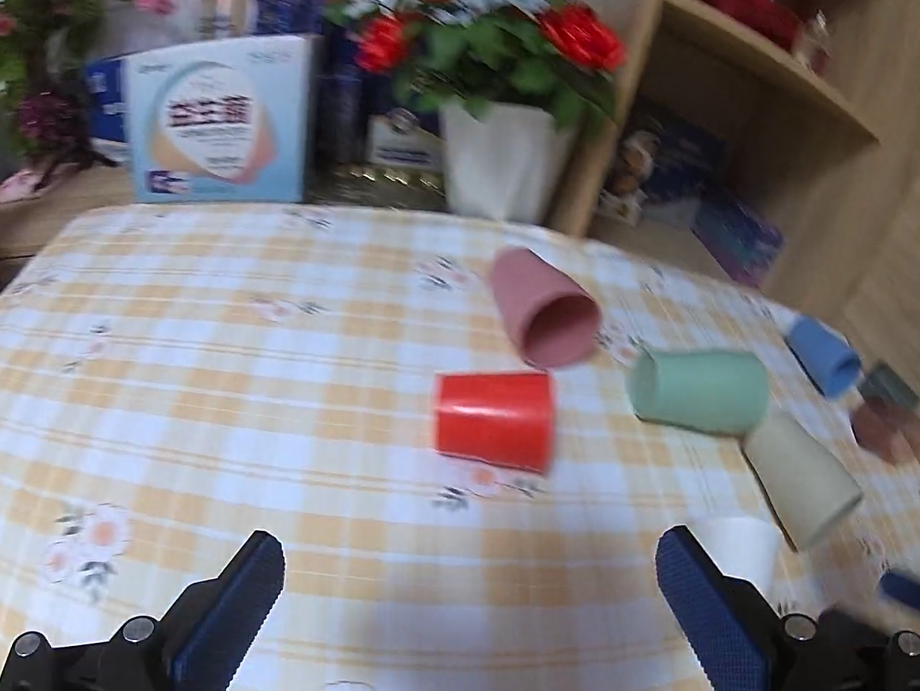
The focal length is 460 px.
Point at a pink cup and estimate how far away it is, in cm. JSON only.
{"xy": [551, 318], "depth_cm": 39.8}
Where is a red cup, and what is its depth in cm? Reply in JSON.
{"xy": [497, 419], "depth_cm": 26.0}
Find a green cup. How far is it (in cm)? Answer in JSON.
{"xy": [718, 392], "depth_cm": 32.2}
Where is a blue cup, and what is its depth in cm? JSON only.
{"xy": [831, 362], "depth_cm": 43.6}
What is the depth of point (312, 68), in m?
0.456
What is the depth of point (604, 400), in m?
0.364
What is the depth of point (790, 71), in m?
0.351
